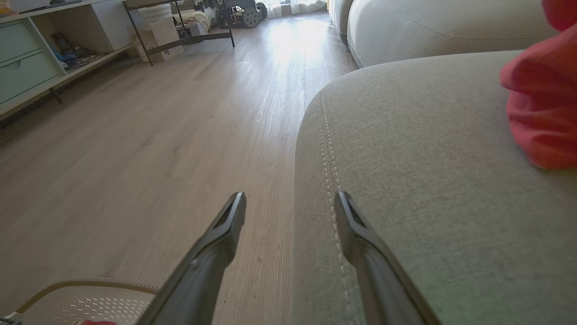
1. How far apart are the surface at (x=326, y=225) and the surface at (x=128, y=250) in real space, point to point in cm?
58.4
2. Distance from camera: which is greater, the surface at (x=177, y=209) or the surface at (x=411, y=188)?
surface at (x=177, y=209)
3. So how far away from us is the surface at (x=182, y=131) in this picture in cm?
94.0
4. i need the depth for the surface at (x=81, y=59)
In cm, please.
151.2
